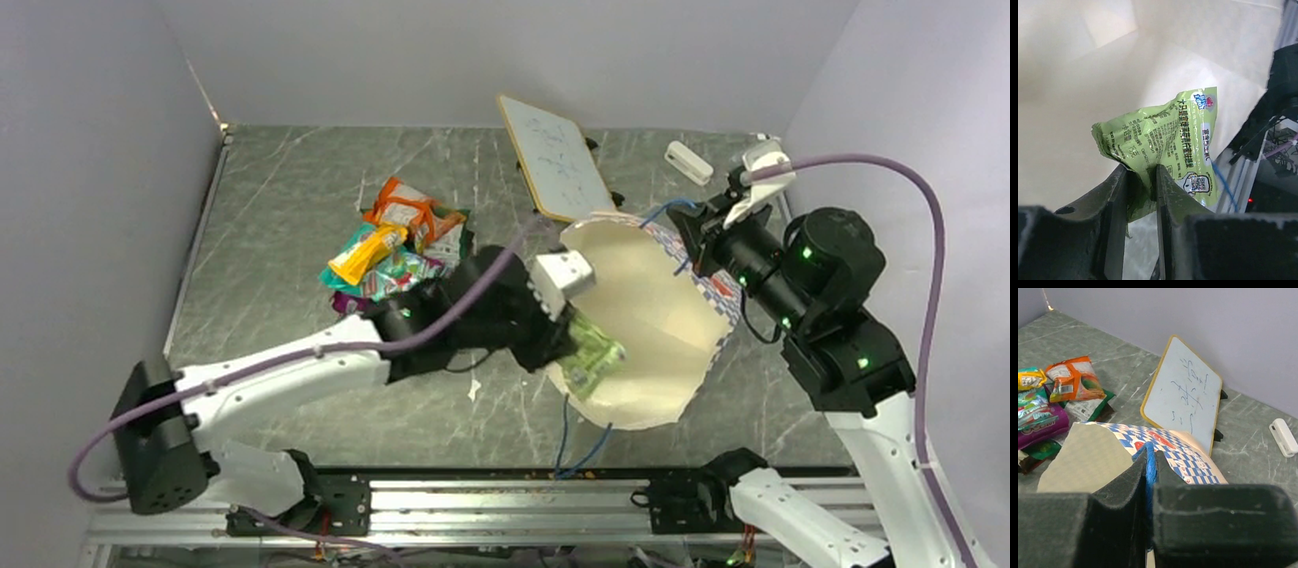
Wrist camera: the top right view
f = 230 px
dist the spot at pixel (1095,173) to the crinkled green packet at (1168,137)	0.23m
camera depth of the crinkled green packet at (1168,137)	0.15m
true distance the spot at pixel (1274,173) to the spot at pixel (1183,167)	0.79m
